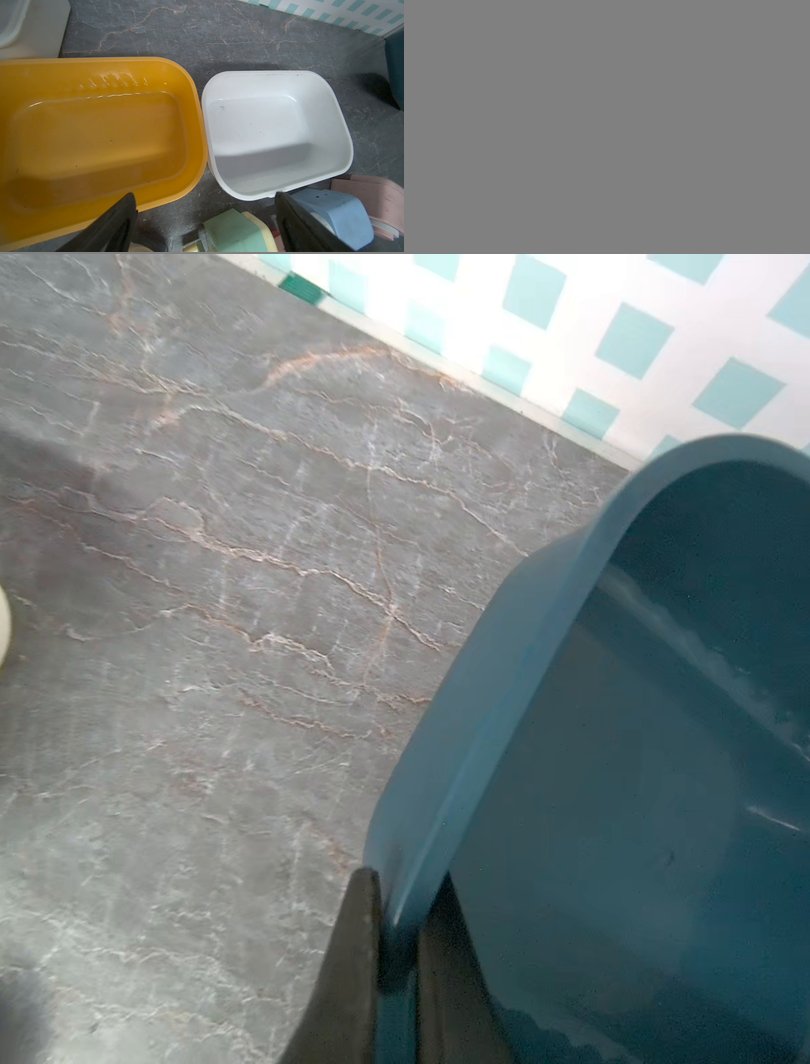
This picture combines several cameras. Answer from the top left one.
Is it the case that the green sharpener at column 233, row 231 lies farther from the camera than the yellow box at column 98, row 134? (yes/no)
No
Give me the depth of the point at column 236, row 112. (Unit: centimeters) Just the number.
26.4
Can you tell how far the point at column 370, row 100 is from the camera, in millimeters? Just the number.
373
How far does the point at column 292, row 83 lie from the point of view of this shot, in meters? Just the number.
0.258
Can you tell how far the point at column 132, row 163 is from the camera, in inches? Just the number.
7.9
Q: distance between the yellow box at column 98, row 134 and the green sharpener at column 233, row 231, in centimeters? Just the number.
21.1
